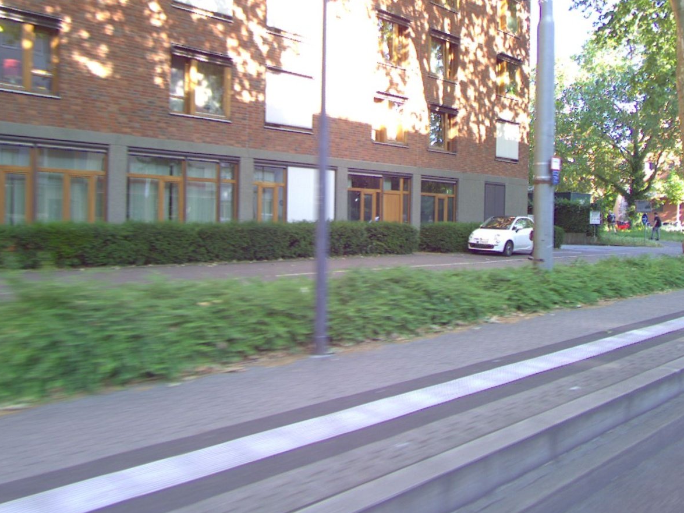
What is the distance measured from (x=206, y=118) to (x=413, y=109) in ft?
31.0

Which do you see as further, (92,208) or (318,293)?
(92,208)

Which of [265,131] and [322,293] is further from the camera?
[265,131]

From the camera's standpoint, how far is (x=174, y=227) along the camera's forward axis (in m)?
14.8

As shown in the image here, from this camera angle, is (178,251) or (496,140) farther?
(496,140)

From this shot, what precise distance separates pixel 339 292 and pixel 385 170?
659 inches

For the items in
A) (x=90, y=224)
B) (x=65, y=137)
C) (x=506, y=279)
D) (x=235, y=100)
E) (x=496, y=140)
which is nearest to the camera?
(x=506, y=279)

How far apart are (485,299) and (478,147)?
20.3m

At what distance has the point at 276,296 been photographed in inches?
213

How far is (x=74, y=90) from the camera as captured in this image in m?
14.7

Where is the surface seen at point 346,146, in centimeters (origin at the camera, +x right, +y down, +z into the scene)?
(14, -388, 2096)

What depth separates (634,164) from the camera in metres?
60.8

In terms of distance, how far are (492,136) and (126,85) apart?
17.4 metres

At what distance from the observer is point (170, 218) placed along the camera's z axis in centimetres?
1490

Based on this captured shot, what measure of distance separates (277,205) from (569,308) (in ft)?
42.4

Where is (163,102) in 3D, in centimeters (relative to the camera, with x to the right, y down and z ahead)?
(-510, -424, 1624)

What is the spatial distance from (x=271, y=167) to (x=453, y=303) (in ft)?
44.8

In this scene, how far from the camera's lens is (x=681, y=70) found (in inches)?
577

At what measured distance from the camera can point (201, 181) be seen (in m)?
17.8

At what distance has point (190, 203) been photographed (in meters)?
17.6

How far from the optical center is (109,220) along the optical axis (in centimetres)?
1530

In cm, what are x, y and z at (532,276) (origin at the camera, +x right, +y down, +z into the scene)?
(272, 27, 833)

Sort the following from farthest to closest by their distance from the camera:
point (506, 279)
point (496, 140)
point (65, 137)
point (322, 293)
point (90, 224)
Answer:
1. point (496, 140)
2. point (65, 137)
3. point (90, 224)
4. point (506, 279)
5. point (322, 293)
